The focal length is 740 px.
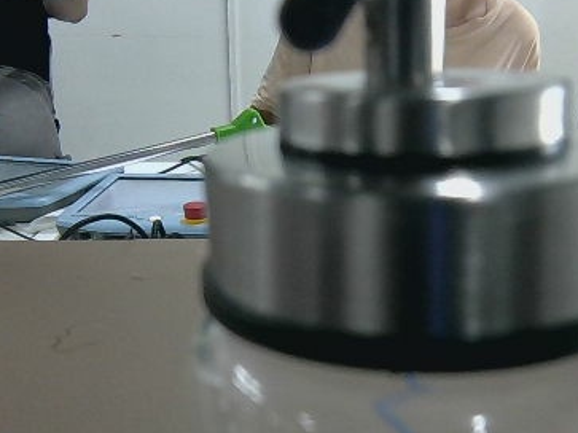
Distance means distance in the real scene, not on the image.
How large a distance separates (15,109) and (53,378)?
1.16 meters

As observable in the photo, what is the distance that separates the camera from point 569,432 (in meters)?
0.31

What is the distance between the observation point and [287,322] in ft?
0.98

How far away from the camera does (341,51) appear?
52.09 inches

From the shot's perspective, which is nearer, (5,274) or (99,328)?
(99,328)

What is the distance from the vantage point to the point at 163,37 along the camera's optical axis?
94.57 inches

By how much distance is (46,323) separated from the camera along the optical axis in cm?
46.7

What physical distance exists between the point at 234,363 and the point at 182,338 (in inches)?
5.34

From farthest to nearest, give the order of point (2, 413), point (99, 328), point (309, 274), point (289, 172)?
point (99, 328)
point (2, 413)
point (289, 172)
point (309, 274)

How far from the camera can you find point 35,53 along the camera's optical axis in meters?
1.67

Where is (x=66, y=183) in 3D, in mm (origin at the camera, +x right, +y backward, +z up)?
(-304, -1040, 44)

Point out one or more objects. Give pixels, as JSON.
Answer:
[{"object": "bottle", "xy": [424, 352]}]

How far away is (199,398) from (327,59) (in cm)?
104.4

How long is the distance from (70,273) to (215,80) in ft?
6.44

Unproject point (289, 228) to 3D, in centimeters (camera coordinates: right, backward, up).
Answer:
(0.0, -30.3, -0.5)

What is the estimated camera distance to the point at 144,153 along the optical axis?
1031mm

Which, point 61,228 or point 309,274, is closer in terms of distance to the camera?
point 309,274

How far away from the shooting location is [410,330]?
0.29 m
